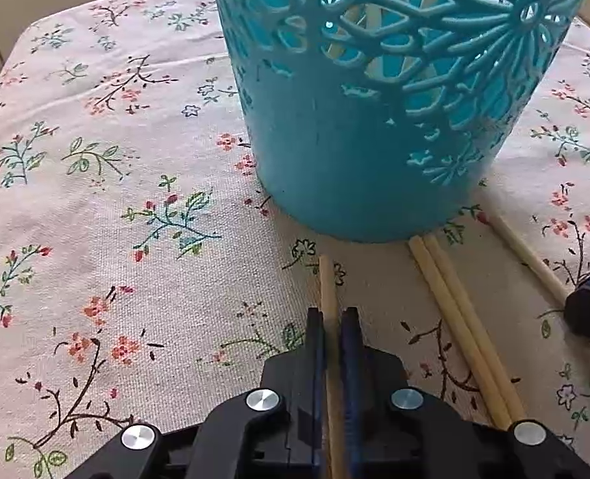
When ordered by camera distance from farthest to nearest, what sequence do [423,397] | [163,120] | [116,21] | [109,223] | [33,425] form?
[116,21], [163,120], [109,223], [33,425], [423,397]

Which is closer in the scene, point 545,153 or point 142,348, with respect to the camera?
point 142,348

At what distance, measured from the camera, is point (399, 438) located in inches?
2.80

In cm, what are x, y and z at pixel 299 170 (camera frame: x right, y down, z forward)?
(0.1, -2.2, 12.5)

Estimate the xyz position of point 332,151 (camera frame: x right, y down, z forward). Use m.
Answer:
(0.010, -0.024, 0.109)

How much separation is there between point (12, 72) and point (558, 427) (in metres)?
0.372

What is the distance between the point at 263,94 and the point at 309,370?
0.244ft

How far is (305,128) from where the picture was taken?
10.6 centimetres

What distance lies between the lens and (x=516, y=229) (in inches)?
5.92

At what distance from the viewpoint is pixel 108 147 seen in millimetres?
178

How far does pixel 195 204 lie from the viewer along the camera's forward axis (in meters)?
0.160

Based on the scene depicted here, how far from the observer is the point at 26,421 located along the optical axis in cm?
10.9

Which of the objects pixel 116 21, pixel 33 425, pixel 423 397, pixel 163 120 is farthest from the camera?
pixel 116 21

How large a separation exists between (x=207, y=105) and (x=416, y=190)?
0.124 m

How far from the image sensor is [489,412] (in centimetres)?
11.1

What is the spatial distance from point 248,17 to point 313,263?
0.293ft

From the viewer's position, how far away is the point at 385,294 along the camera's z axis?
0.138 m

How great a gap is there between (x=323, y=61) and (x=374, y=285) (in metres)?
0.084

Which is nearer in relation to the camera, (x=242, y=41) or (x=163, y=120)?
(x=242, y=41)

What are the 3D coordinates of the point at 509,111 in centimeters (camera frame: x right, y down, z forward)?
(5.9, -3.5, 9.5)

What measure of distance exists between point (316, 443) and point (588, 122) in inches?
9.28

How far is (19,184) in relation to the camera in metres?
0.167

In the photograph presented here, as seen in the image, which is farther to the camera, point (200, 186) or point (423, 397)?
point (200, 186)
